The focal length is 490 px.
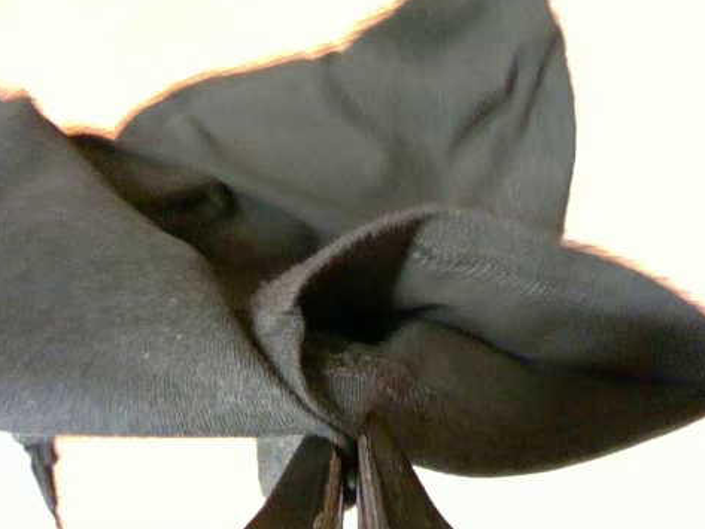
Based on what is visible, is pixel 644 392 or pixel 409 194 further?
pixel 409 194

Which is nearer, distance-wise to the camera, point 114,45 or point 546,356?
point 546,356

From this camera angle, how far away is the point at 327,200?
0.944ft

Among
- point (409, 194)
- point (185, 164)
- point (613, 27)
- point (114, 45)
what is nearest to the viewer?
point (613, 27)

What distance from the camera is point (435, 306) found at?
0.25m

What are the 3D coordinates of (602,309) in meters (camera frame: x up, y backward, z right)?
(-0.021, -0.223, 0.116)

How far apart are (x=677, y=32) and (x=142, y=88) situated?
350mm

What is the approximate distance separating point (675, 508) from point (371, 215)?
0.659 ft

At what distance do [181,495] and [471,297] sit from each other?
0.998 ft

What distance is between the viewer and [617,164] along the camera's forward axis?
0.707 ft

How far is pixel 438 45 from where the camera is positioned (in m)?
0.25

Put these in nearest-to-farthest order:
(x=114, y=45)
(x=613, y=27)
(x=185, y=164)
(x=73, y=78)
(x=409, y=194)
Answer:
1. (x=613, y=27)
2. (x=409, y=194)
3. (x=185, y=164)
4. (x=114, y=45)
5. (x=73, y=78)

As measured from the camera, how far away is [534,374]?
23.4 centimetres

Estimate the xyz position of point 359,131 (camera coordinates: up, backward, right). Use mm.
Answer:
(75, -275, 4)

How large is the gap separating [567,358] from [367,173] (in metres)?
0.14

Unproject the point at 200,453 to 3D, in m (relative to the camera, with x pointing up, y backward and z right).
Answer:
(-0.149, -0.379, -0.119)

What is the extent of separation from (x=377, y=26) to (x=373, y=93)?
0.04 meters

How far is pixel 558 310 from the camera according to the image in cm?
22.9

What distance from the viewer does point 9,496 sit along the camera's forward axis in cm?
51.7

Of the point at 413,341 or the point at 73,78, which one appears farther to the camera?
the point at 73,78

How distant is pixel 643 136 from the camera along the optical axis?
0.21 m

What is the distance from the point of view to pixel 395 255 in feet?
0.81

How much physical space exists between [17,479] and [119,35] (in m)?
0.46
